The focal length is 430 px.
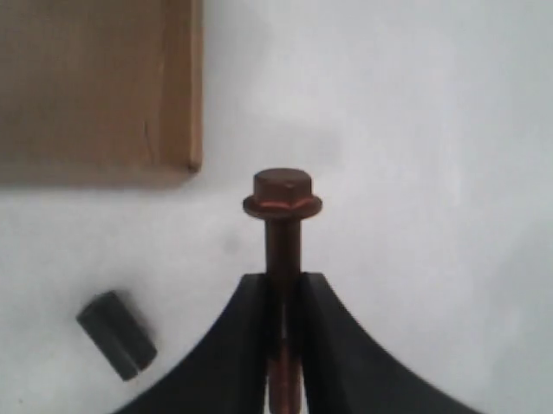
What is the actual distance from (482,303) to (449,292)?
0.033 m

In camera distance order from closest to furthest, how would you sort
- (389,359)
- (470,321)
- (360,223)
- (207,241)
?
1. (389,359)
2. (207,241)
3. (360,223)
4. (470,321)

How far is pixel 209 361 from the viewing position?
0.250 ft

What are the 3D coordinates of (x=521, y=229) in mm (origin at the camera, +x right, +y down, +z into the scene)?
(197, 18, 348)

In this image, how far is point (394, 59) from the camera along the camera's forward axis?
12.10 inches

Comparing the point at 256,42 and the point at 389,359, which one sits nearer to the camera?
the point at 389,359

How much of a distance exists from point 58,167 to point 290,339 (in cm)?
15.2

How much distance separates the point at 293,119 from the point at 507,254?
0.205m

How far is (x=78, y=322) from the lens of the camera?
0.203 metres

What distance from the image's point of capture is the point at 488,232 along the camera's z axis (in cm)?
33.1

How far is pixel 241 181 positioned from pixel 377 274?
4.36 inches

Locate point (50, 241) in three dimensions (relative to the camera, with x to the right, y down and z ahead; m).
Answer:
(-0.106, 0.016, 0.203)

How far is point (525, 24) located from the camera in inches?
14.92

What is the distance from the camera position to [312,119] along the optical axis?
0.272m

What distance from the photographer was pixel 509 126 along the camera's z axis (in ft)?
1.166

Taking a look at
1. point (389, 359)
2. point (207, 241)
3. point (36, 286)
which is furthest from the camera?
point (207, 241)

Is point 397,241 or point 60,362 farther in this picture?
point 397,241

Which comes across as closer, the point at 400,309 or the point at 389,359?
the point at 389,359

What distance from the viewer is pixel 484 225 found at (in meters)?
0.330

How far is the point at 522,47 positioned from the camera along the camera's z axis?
1.226 ft

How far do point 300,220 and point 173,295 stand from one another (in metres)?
0.147

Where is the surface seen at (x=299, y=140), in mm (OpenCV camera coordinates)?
(14, -42, 267)

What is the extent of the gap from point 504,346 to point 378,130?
186mm
